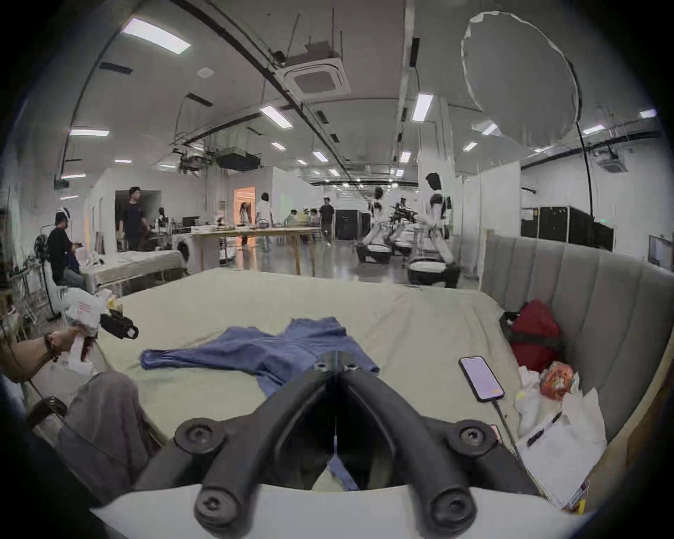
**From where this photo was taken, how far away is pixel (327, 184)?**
8.44 m.

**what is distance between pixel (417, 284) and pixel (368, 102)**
6.39 m.

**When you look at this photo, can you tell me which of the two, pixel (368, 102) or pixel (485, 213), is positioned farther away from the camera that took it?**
Pixel (368, 102).

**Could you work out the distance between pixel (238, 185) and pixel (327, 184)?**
3.89 m.

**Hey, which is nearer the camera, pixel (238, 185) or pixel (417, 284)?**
Pixel (417, 284).

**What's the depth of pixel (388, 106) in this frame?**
5.22 m.

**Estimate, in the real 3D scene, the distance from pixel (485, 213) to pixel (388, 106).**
5.47 m.

